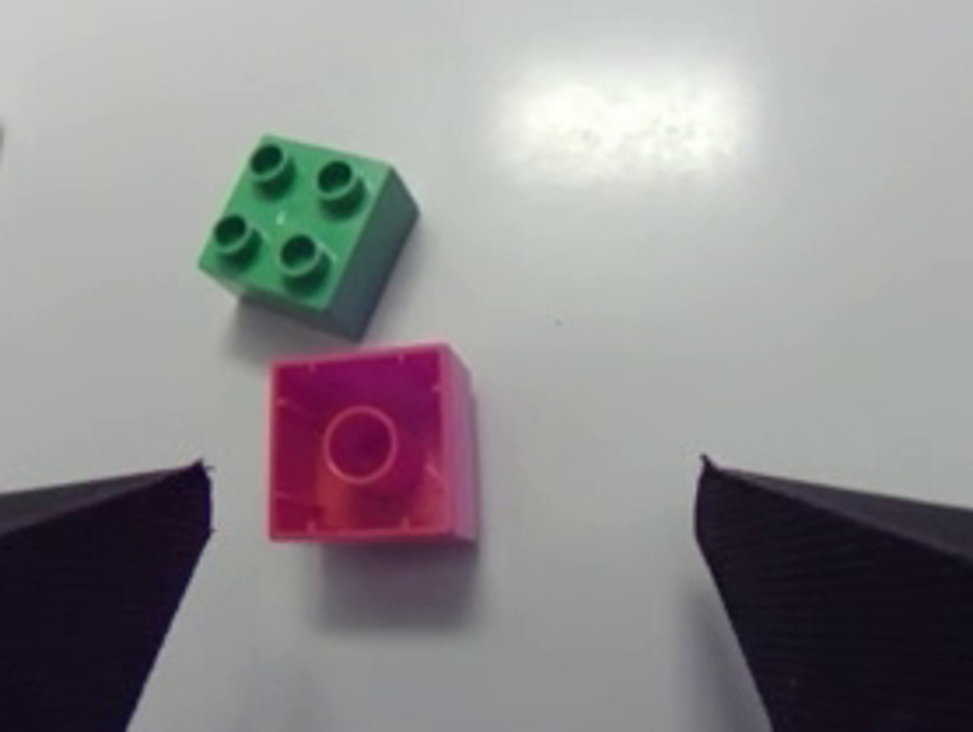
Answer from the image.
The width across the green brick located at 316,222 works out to 3.6 cm.
